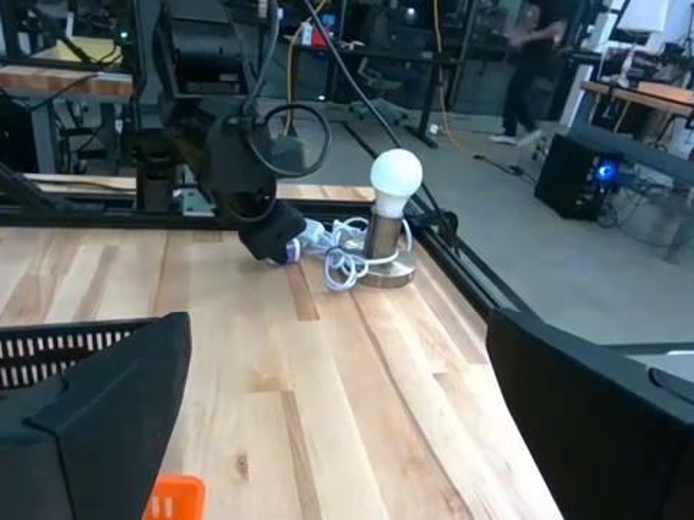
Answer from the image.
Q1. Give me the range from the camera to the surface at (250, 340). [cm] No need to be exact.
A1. 44

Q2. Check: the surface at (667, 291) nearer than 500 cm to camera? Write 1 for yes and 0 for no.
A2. 1

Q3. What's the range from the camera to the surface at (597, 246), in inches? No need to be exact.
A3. 123

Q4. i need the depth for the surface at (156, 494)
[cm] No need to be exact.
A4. 24

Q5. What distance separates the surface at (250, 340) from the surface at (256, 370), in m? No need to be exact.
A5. 0.04

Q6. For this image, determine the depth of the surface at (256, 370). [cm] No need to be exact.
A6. 41

